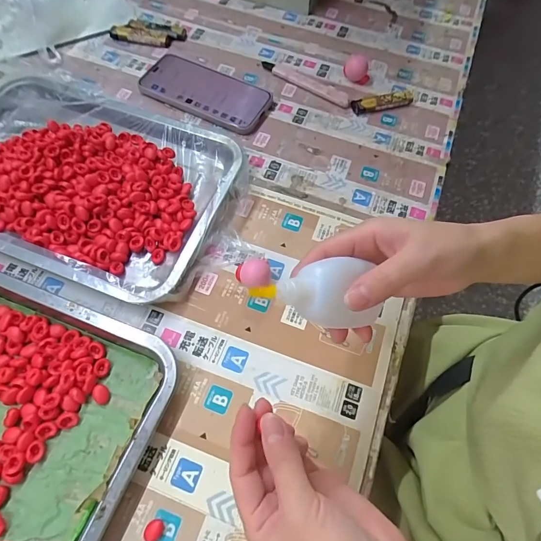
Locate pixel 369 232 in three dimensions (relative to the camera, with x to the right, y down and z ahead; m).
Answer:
(0.063, -0.025, 0.238)

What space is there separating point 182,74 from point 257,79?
0.323 ft

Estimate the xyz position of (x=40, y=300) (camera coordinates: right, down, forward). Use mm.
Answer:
(-204, 26, 330)

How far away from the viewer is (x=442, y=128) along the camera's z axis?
0.47 m

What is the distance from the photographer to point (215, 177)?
417mm

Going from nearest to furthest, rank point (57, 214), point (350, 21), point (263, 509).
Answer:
point (263, 509), point (57, 214), point (350, 21)

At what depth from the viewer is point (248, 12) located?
1.872 ft

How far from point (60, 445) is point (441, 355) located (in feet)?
1.20

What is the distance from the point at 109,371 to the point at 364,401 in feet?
0.72

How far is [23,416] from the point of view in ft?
0.98

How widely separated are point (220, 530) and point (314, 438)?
0.10 meters

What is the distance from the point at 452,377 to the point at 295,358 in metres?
0.17

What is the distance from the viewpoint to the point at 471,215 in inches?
52.00

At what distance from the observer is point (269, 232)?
389mm

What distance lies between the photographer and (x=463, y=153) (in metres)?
1.45

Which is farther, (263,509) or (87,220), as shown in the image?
(87,220)

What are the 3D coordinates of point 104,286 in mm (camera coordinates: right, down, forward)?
(-150, 15, 337)

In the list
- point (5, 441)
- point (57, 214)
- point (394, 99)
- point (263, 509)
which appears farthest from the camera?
point (394, 99)

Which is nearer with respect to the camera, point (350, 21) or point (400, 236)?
point (400, 236)

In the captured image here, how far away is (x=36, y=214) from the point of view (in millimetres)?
368

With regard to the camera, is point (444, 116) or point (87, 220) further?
point (444, 116)

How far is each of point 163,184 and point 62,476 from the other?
0.900 ft

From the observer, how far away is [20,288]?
0.34m
